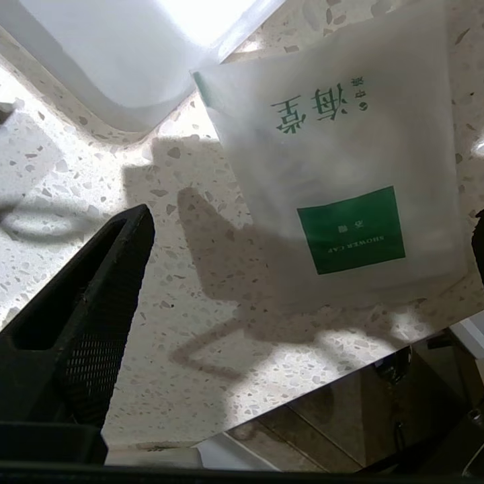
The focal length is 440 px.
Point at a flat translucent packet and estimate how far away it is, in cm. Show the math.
Pixel: (345, 168)
Endpoints: (245, 199), (453, 136)
Size in pixels = sqrt((453 - 245)^2 + (199 - 136)^2) = 217 px
Physical size ≈ 6.4 cm
Distance from the camera = focal length * physical size / size in pixels = 440 * 6.4 / 217 = 13.0 cm
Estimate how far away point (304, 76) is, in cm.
11.3
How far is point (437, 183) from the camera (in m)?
0.128
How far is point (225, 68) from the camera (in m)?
0.115
